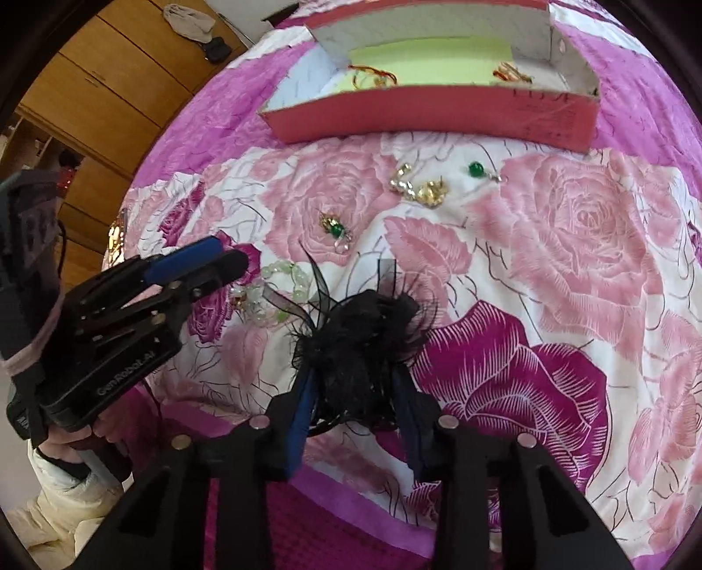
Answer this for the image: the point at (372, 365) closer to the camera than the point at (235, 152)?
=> Yes
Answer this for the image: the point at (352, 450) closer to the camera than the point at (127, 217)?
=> Yes
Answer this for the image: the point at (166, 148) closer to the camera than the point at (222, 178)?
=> No
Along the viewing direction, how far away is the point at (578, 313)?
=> About 0.092 m
